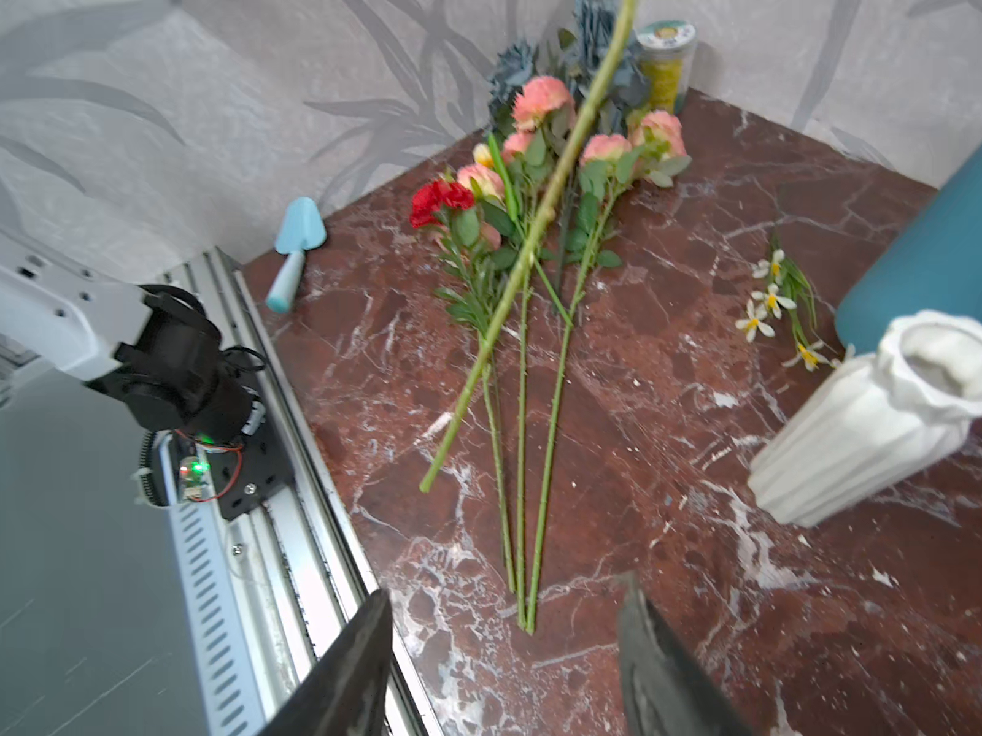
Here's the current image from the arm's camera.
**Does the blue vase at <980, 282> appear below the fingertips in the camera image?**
no

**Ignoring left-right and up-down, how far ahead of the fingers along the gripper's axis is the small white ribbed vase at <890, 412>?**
about 11 centimetres

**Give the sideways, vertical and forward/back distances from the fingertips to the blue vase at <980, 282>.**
right: 32 centimetres, then up: 1 centimetre, then forward: 21 centimetres

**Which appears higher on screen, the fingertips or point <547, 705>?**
the fingertips

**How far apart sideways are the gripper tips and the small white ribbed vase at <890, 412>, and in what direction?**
right: 19 centimetres

